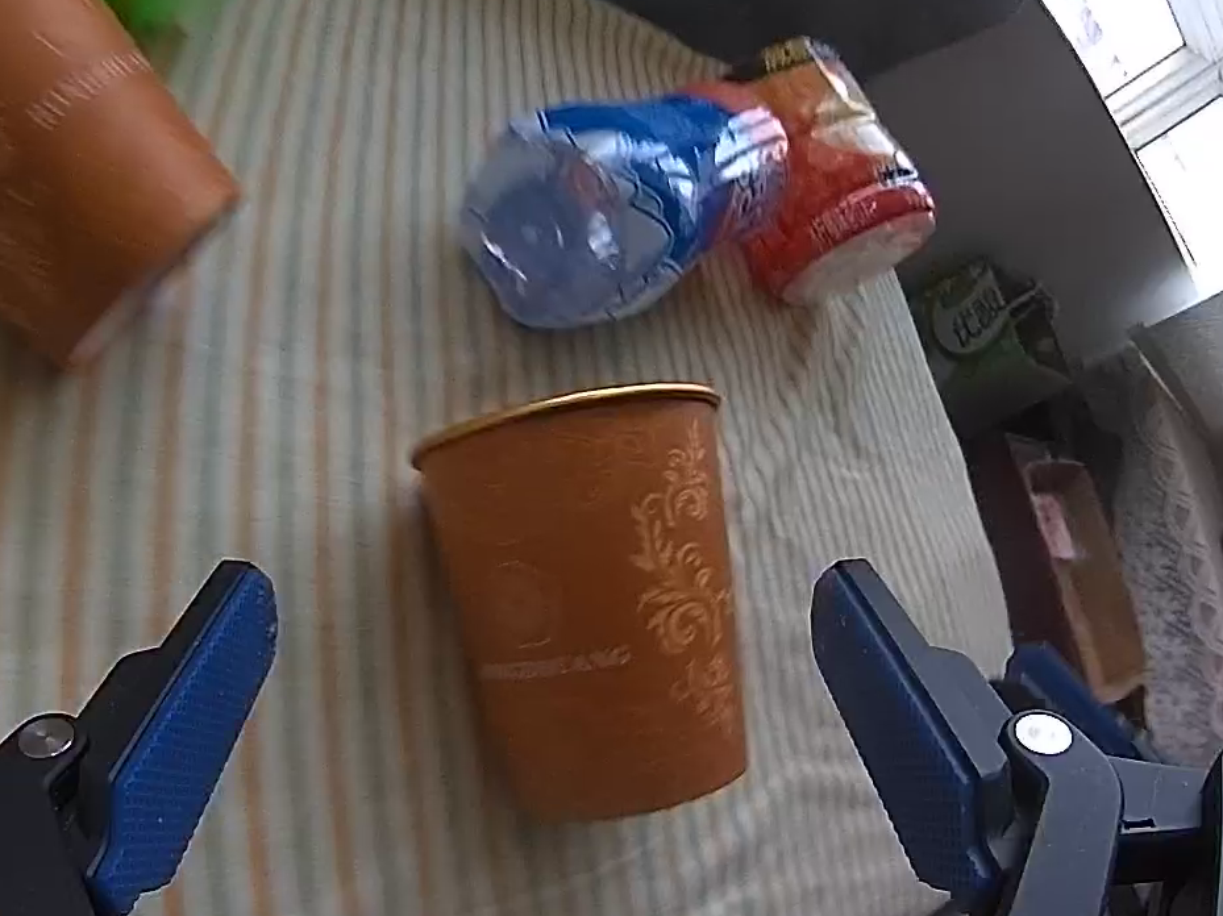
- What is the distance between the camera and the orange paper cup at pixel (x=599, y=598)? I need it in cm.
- 15 centimeters
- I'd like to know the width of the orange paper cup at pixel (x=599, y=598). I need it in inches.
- 2 inches
